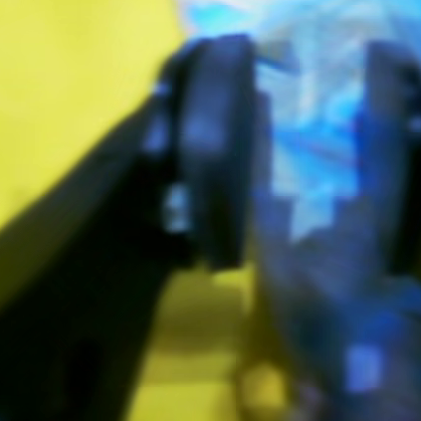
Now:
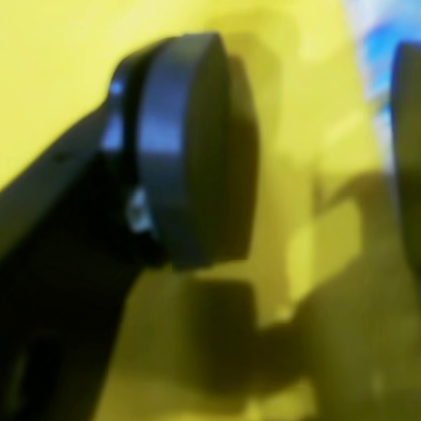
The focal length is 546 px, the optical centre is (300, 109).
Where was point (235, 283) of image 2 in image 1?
hidden
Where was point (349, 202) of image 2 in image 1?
hidden
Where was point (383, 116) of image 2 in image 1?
hidden
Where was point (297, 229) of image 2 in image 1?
hidden
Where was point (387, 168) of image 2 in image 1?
hidden
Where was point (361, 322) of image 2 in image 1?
hidden
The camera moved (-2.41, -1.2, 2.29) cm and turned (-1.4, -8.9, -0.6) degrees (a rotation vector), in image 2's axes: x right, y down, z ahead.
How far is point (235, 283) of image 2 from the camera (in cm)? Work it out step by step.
In image 1: hidden, so can't triangulate
Depth by eye ≈ 12.1 cm
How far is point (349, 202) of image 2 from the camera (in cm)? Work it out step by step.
In image 1: hidden, so can't triangulate
Depth by eye ≈ 12.5 cm
